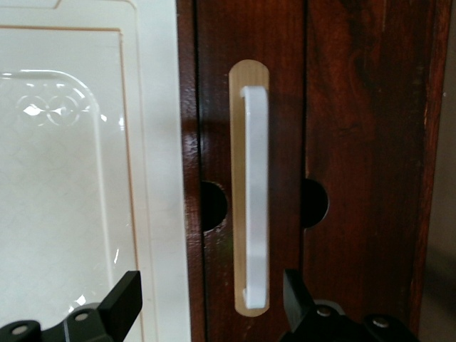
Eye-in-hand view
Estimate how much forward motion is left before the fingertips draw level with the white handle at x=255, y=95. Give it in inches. 1.2 in.
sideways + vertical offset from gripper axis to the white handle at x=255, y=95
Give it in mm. Right by 29 mm / up by 99 mm.
